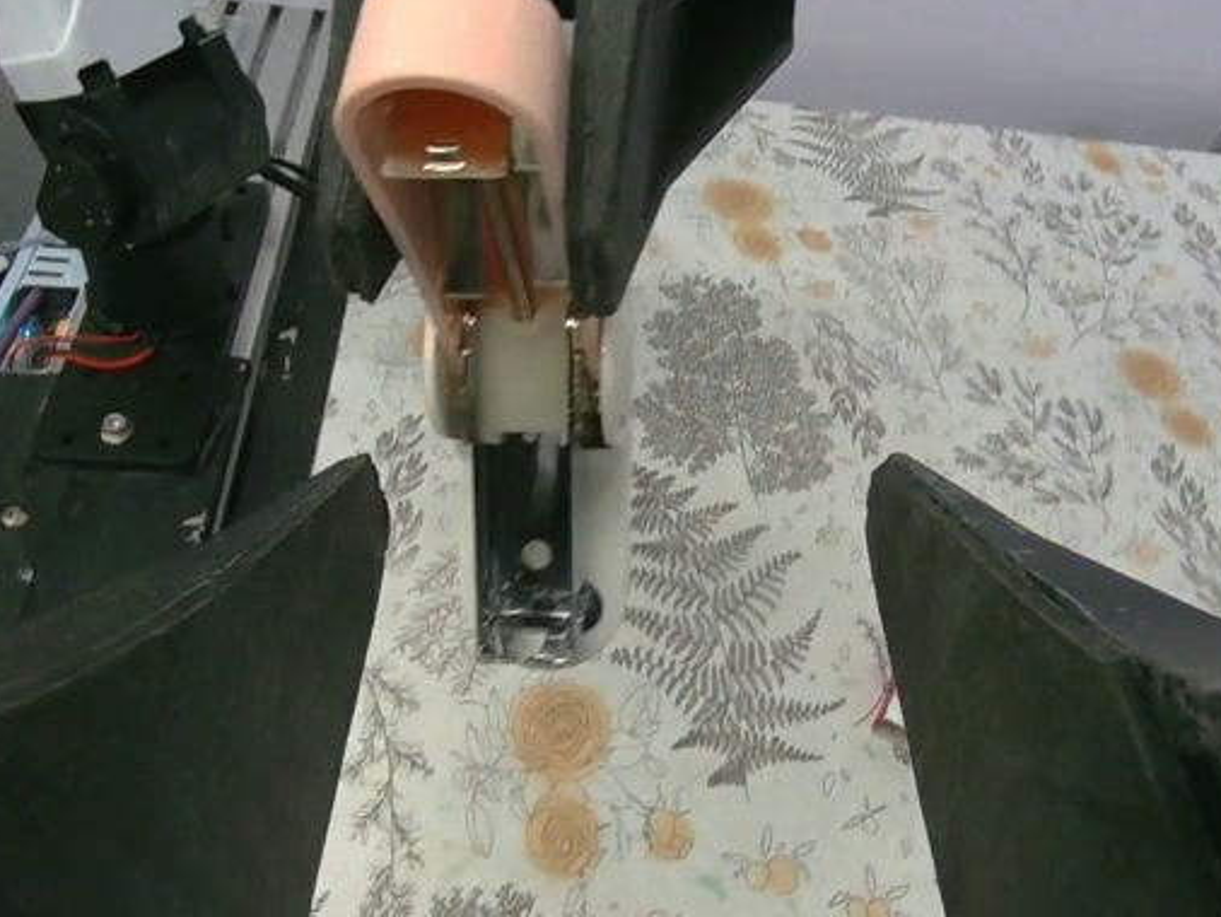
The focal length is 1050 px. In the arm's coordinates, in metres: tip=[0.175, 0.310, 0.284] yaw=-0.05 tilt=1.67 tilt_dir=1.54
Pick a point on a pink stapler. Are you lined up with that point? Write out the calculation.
Pink stapler: at (469, 121)
Spot straight below the gripper: (613, 514)
Gap right in the picture ~ -0.024 m
Gap up in the picture ~ 0.001 m
Picture right, in the arm's axes = (cos(yaw), sin(yaw)) = (cos(-0.05), sin(-0.05)) = (0.999, -0.050)
Picture up, in the arm's axes = (-sin(yaw), cos(yaw)) = (0.050, 0.999)
Move = gap right * picture right + gap up * picture up = -0.024 * (0.999, -0.050) + 0.001 * (0.050, 0.999) = (-0.024, 0.002) m
Target = tip + move = (0.175, 0.310) + (-0.024, 0.002) = (0.151, 0.312) m
Length of the move = sqrt((-0.024)**2 + 0.002**2) = 0.024 m
Lined up (within 0.02 m)? 0.024 >= 0.02, so no
